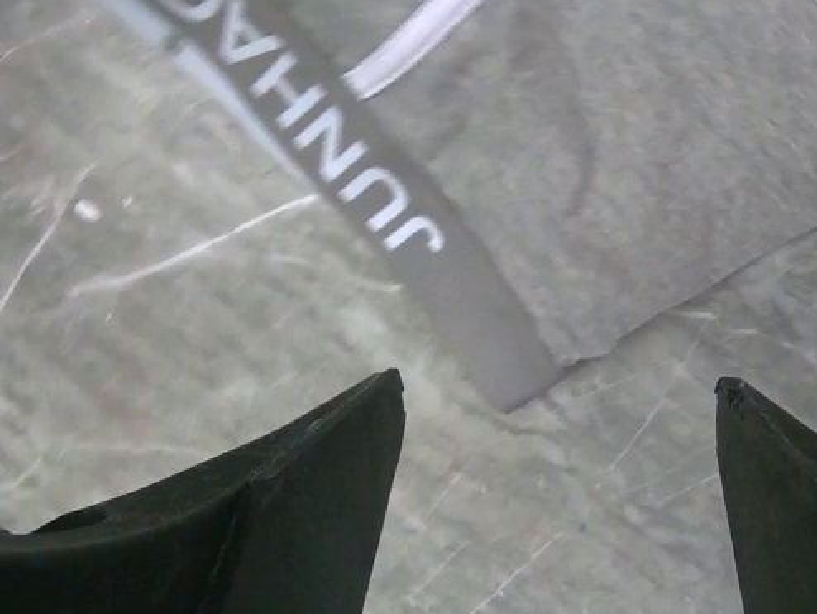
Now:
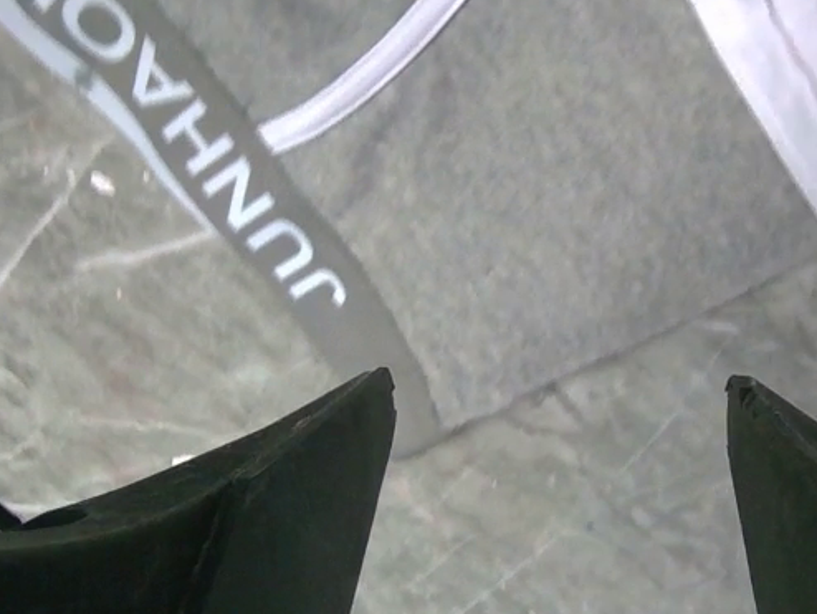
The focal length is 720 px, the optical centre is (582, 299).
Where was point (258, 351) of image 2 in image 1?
[245, 366]
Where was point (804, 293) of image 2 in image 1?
[777, 276]
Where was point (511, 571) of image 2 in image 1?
[508, 578]
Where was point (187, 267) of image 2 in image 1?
[172, 287]
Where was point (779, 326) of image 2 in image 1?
[756, 310]
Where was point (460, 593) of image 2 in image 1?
[459, 603]
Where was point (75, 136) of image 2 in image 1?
[60, 166]
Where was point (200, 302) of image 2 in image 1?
[186, 321]
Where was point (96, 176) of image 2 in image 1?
[82, 203]
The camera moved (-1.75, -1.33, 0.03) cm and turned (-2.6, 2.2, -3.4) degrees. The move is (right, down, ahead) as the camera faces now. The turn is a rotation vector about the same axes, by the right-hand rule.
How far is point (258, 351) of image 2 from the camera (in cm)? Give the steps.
Match in image 1: (245, 366)
Lens distortion: small
Corrected for the turn = (245, 366) rotated by (2.6, -2.2, 3.4) degrees = (209, 313)
Parallax in x = 209 - 258 = -49 px
Pixels from centre = 209 - 582 = -373 px
Depth = (focal length · move right - pixels from centre · move ahead) / parallax = (720 · (-1.75) - (-373) · 0.03) / (-49) = (-1260 - (-11.19)) / (-49) = -1248.81 / (-49) = 25.5 cm
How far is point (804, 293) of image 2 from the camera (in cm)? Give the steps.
Match in image 1: (777, 276)
Lens distortion: small
Corrected for the turn = (777, 276) rotated by (2.6, -2.2, 3.4) degrees = (750, 254)
Parallax in x = 750 - 804 = -54 px
Pixels from centre = 750 - 582 = 168 px
Depth = (focal length · move right - pixels from centre · move ahead) / parallax = (720 · (-1.75) - 168 · 0.03) / (-54) = (-1260 - 5.04) / (-54) = -1265.04 / (-54) = 23.4 cm
